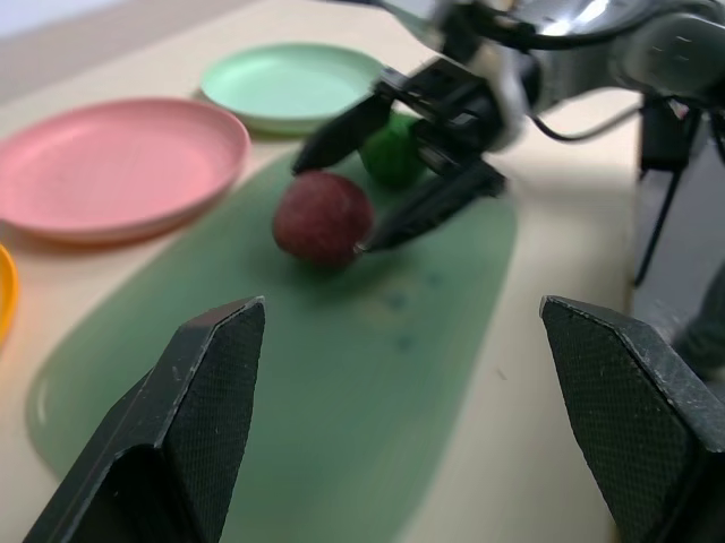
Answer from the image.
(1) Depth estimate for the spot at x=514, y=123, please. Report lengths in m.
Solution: about 0.248 metres
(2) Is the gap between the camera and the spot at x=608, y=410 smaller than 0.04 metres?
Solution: no
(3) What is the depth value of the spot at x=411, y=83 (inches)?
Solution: about 10.8 inches
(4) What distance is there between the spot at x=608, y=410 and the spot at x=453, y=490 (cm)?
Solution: about 13.6 centimetres
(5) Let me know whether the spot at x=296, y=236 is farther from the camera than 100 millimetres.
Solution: yes
